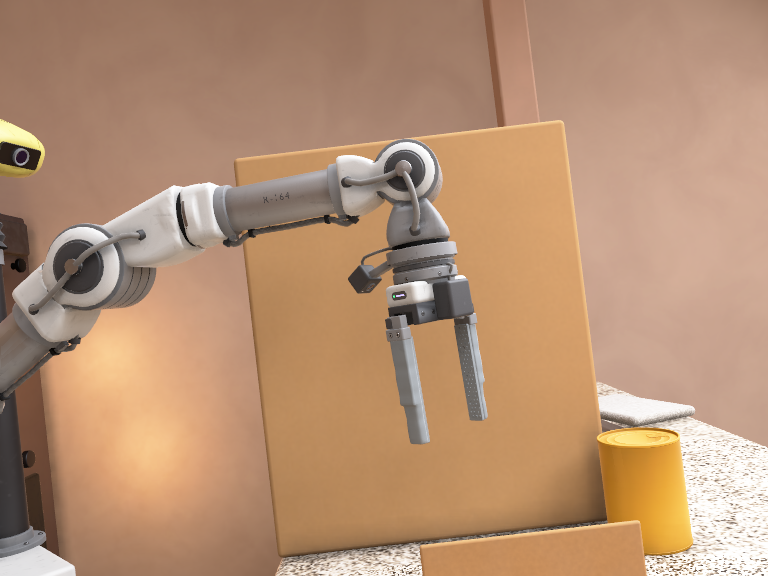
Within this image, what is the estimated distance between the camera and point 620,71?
2459mm

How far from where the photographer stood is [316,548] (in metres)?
0.955

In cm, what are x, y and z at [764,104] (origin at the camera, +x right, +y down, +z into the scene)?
(144.1, -69.5, 245.2)

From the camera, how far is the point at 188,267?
8.071 ft

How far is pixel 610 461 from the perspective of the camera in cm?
85.2

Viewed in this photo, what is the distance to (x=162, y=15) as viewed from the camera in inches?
97.62

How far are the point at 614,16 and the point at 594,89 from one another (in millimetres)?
290

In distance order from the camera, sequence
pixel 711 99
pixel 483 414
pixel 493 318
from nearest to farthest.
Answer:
pixel 483 414, pixel 493 318, pixel 711 99

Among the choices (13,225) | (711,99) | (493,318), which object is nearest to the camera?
(493,318)

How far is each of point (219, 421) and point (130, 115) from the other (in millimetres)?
1214

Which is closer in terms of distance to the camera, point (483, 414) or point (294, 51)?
point (483, 414)

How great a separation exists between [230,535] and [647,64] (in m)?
2.380

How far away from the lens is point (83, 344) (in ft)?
8.064

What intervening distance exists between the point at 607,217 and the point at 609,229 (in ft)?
0.151

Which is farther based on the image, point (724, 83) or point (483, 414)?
point (724, 83)

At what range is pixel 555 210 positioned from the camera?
0.961 metres

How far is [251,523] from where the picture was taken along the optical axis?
8.002ft

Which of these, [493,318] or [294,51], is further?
[294,51]

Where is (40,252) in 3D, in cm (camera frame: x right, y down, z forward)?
(-130.9, -13.5, 246.6)

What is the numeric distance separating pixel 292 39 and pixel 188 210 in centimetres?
203.3

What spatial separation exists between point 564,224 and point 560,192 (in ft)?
0.157

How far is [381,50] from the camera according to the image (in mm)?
2469

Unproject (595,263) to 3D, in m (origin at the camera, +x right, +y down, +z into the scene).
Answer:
(0.799, -0.093, 2.446)
